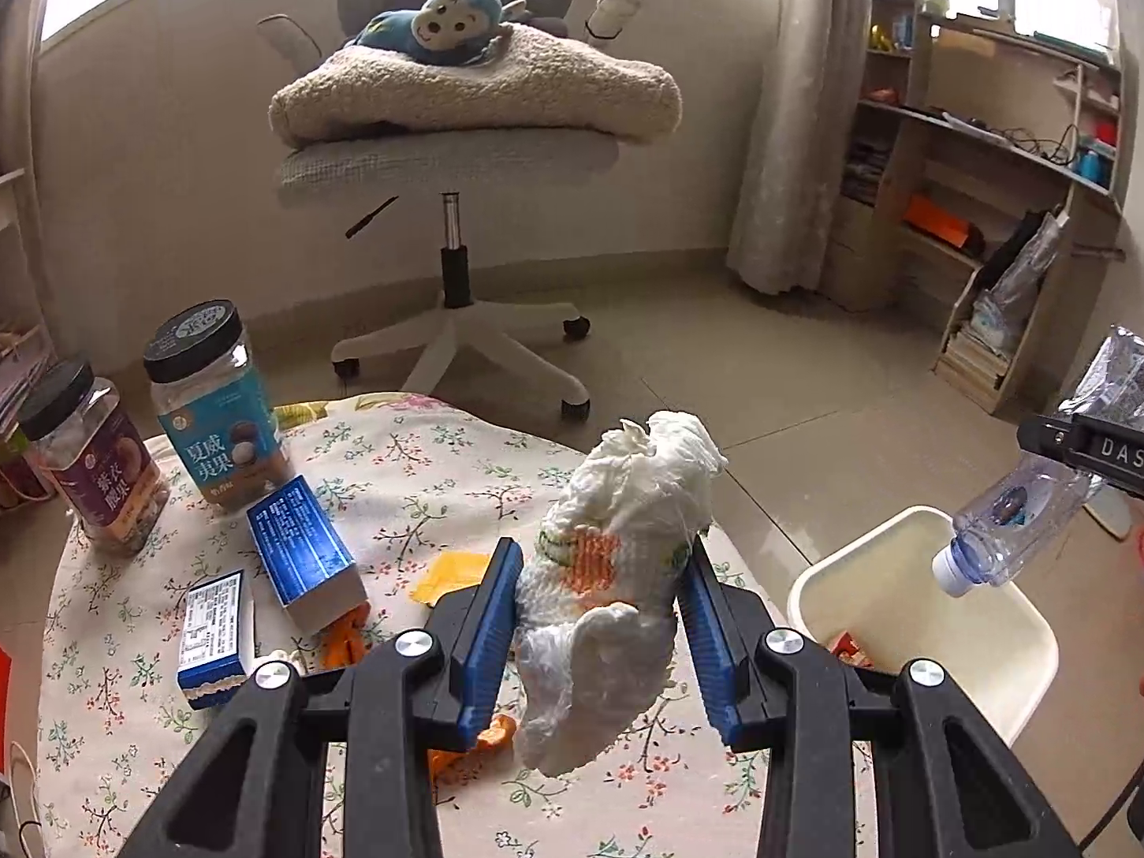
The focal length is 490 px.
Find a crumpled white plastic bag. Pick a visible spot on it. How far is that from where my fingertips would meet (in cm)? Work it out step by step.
Where the fingertips would meet: at (598, 559), depth ≈ 13.1 cm
Crumpled white plastic bag: at (618, 581), depth ≈ 10.2 cm
Ahead = object depth - fingertip depth = 10.2 - 13.1 = -2.9 cm
Right of the fingertips ≈ 0.4 cm
Down from the fingertips ≈ -0.3 cm
Distance = √(ahead² + right² + down²) = √((-2.9)² + 0.4² + (-0.3)²) = 2.9 cm
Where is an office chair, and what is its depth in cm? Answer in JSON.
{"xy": [468, 147], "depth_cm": 49.8}
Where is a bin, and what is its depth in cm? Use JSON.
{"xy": [926, 621], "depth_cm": 39.4}
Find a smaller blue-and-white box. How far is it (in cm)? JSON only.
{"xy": [211, 628], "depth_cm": 22.4}
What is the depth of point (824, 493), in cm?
78.1
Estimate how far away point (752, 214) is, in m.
1.251
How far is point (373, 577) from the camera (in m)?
0.310
